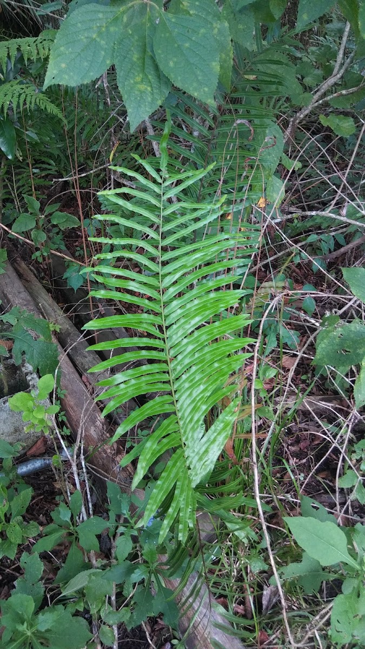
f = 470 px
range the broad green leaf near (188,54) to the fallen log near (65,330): 27.8 inches
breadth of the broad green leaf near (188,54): 3.3 inches
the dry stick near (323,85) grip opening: 0.8 inches
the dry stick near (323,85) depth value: 40.0 inches
